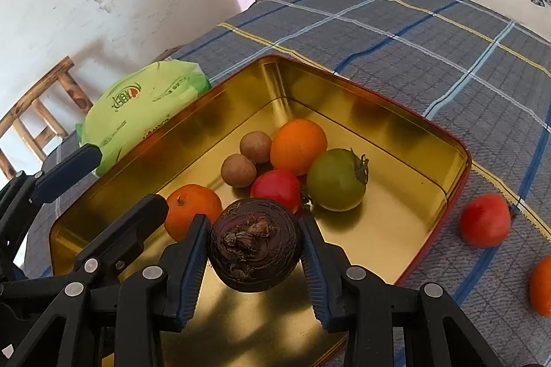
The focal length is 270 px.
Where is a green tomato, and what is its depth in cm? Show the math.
Position in the image: (335, 180)
Endpoints: (330, 211), (344, 148)
Span in pixels = sqrt((344 - 330)**2 + (211 - 148)**2) = 65 px
True span ~ 3.8 cm
Depth = focal length * true span / span in pixels = 270 * 3.8 / 65 = 15.8 cm
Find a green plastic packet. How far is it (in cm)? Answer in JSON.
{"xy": [147, 104], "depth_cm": 22.4}
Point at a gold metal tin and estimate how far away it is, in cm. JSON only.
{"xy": [404, 135], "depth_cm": 14.9}
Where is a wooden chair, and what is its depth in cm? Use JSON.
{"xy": [50, 118], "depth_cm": 60.3}
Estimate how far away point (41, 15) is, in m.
0.556
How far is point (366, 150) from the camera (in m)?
0.185
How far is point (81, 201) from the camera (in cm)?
17.1
